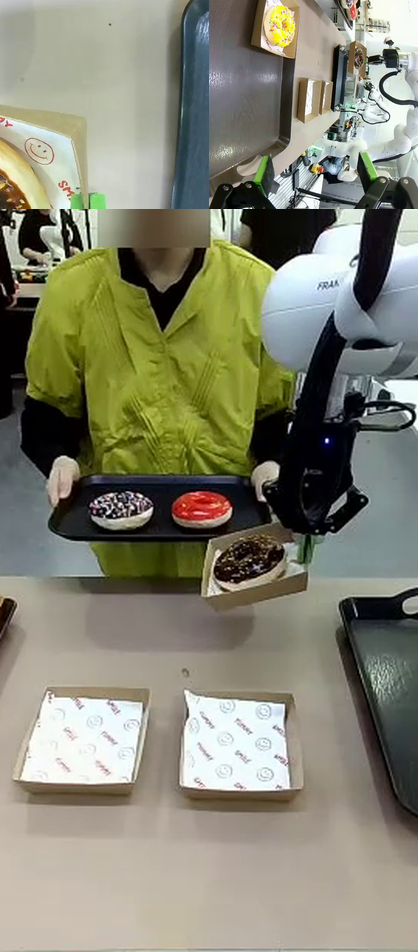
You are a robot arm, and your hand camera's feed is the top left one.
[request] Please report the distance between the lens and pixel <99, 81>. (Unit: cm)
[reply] 28.7
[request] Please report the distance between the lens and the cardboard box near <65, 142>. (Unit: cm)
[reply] 13.6
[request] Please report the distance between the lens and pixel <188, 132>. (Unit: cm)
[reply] 29.9
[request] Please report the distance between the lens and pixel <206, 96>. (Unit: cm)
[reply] 28.5
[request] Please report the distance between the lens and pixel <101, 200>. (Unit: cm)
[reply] 13.0
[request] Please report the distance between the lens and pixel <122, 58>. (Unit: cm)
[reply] 27.7
